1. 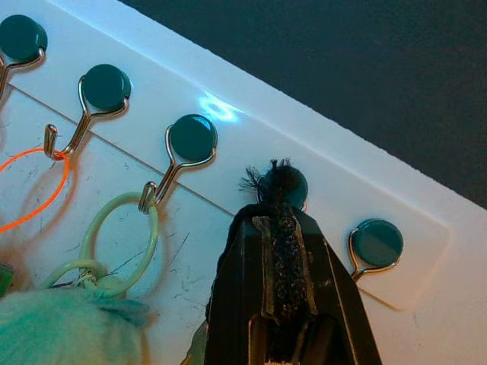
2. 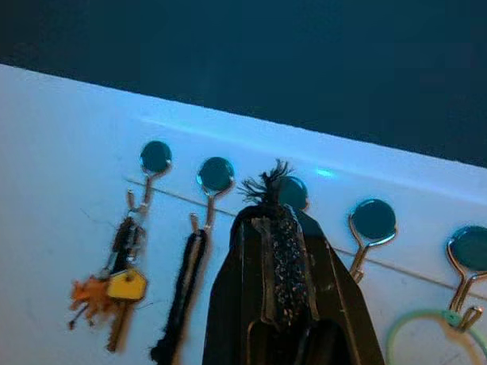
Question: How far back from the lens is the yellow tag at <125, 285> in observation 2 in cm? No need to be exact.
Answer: That's 17 centimetres.

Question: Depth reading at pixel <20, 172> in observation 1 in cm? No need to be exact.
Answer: Estimated at 13 centimetres.

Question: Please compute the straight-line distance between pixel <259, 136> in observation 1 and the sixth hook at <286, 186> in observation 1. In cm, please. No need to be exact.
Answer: About 2 centimetres.

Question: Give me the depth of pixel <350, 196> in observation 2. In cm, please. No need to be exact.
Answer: It's 14 centimetres away.

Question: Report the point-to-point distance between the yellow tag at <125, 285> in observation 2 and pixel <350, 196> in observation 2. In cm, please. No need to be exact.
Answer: I'd say 12 centimetres.

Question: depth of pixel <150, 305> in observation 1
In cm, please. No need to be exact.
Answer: Maybe 12 centimetres.

